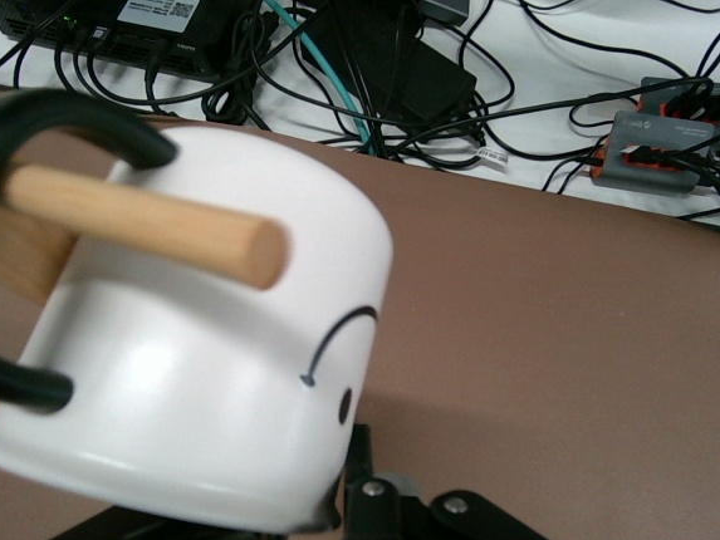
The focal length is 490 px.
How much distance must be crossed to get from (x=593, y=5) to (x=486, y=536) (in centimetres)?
68.7

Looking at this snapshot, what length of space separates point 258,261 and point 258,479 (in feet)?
0.193

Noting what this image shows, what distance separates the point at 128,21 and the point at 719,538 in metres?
0.683

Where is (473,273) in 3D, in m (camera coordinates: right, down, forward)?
(0.100, 0.003, 0.434)

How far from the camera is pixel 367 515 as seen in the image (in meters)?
0.105

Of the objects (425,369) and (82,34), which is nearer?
(425,369)

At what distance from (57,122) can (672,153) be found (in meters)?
0.488

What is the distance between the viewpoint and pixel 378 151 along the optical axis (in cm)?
48.5

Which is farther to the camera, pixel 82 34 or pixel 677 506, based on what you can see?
pixel 82 34

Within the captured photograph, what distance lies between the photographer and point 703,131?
0.464 m

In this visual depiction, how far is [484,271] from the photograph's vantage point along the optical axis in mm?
436

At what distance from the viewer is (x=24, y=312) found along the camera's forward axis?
0.398m

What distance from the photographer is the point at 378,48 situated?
50.6cm

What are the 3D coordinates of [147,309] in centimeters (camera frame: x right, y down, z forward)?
(-4.4, 0.8, 9.9)

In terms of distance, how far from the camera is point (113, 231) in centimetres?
7.1

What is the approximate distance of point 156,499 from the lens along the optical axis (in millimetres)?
91

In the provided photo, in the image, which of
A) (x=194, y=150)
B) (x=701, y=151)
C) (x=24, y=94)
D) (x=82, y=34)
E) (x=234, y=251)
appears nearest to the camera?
(x=234, y=251)

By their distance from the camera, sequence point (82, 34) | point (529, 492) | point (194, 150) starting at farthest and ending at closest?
point (82, 34), point (529, 492), point (194, 150)

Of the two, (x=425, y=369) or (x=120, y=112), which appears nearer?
(x=120, y=112)

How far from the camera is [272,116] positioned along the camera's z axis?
511 millimetres

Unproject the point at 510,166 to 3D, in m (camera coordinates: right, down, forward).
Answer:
(0.153, -0.105, 0.501)

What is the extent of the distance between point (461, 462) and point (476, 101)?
0.370 meters

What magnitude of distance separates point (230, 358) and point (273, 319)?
12mm
